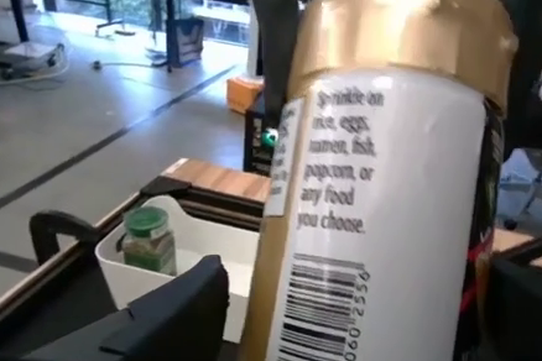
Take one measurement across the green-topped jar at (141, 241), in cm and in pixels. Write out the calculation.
Real span ≈ 5.2 cm
Edges: (123, 241), (173, 241)
Span in pixels = 173 − 123 = 50 px
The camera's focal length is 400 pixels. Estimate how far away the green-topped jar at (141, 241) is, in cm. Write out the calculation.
Depth = focal length × real span / span in pixels = 400 × 5.2 / 50 = 41.6 cm
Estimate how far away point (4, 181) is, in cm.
208.4
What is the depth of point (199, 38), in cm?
441.7
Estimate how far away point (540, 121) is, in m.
2.221
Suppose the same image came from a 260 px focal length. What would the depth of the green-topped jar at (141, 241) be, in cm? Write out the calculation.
Depth = focal length × real span / span in pixels = 260 × 5.2 / 50 = 27.0 cm
